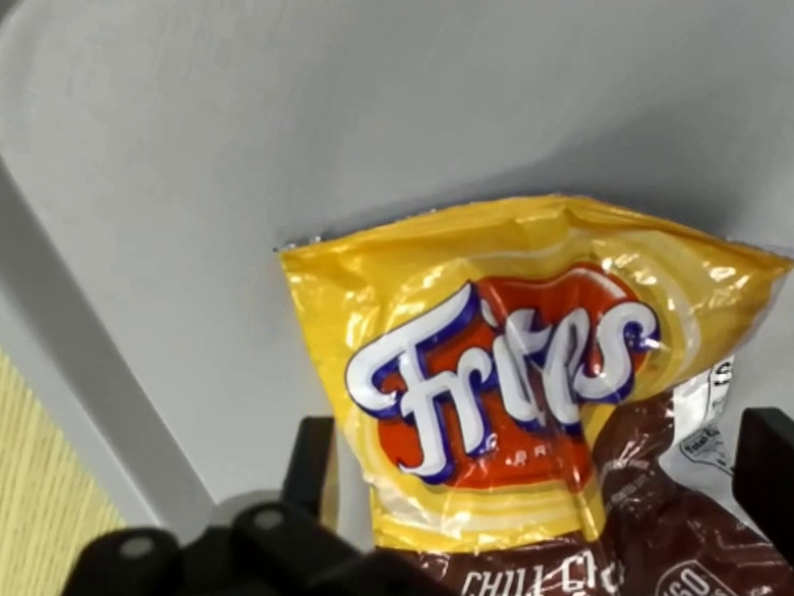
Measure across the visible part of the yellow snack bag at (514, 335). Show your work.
Physical size ≈ 10.2 cm
Opposite edges: (448, 556), (557, 195)
Size in pixels = √((557 - 448)² + (556 - 195)²) = 377 px
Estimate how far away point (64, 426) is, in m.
0.21
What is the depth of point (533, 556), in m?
0.20
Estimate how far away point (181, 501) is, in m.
0.23
